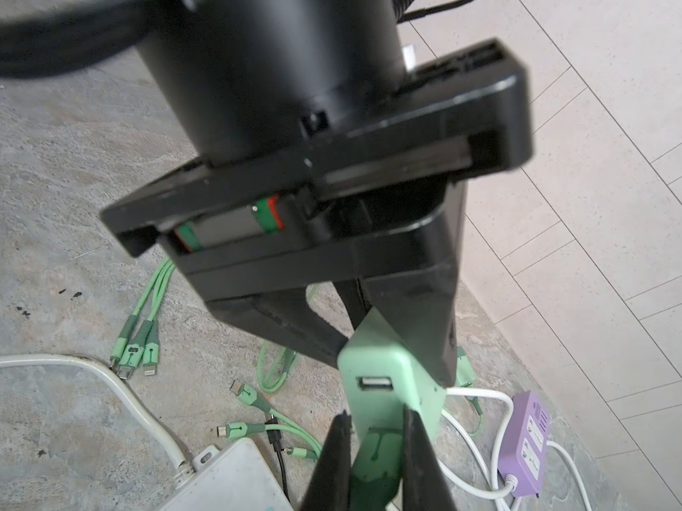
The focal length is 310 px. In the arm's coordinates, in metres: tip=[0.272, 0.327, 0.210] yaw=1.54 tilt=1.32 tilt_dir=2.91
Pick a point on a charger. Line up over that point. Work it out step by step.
Charger: at (383, 377)
Spot straight below the gripper: (374, 433)
Error right in the image ≈ -0.004 m
Error up in the image ≈ 0.012 m
Image right, in the arm's axes = (cos(yaw), sin(yaw)) = (cos(1.54), sin(1.54)) = (0.031, 1.000)
Image up, in the arm's axes = (-sin(yaw), cos(yaw)) = (-1.000, 0.031)
Move = error right · image right + error up · image up = -0.004 · (0.031, 1.000) + 0.012 · (-1.000, 0.031) = (-0.012, -0.004) m
Target = tip + move = (0.272, 0.327) + (-0.012, -0.004) = (0.260, 0.323) m
Distance to move = √((-0.012)² + (-0.004)²) = 0.013 m
Lined up before moving (within 0.02 m)? 0.013 < 0.02, so yes
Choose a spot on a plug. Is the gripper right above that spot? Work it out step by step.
Plug: at (376, 455)
Spot straight below the gripper: (374, 433)
Error right in the image ≈ -0.011 m
Error up in the image ≈ -0.009 m
Image right, in the arm's axes = (cos(yaw), sin(yaw)) = (cos(1.54), sin(1.54)) = (0.031, 1.000)
Image up, in the arm's axes = (-sin(yaw), cos(yaw)) = (-1.000, 0.031)
Move = error right · image right + error up · image up = -0.011 · (0.031, 1.000) + (-0.009) · (-1.000, 0.031) = (0.009, -0.011) m
Target = tip + move = (0.272, 0.327) + (0.009, -0.011) = (0.281, 0.316) m
Distance to move = √(0.009² + (-0.011)²) = 0.014 m
Lined up (within 0.02 m)? 0.014 < 0.02, so yes
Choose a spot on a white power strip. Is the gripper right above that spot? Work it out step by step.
White power strip: at (232, 479)
Spot straight below the gripper: (374, 433)
Error right in the image ≈ 0.010 m, after correcting for the viewing angle (in raw pixels, the point is left of the landing spot)
Error up in the image ≈ 0.017 m, after correcting for the viewing angle (in raw pixels, the point is below the landing spot)
Image right, in the arm's axes = (cos(yaw), sin(yaw)) = (cos(1.54), sin(1.54)) = (0.031, 1.000)
Image up, in the arm's axes = (-sin(yaw), cos(yaw)) = (-1.000, 0.031)
Move = error right · image right + error up · image up = 0.010 · (0.031, 1.000) + 0.017 · (-1.000, 0.031) = (-0.017, 0.011) m
Target = tip + move = (0.272, 0.327) + (-0.017, 0.011) = (0.255, 0.338) m
Distance to move = √((-0.017)² + 0.011²) = 0.02025 m
Lined up (within 0.02 m)? 0.02025 ≥ 0.02, so no
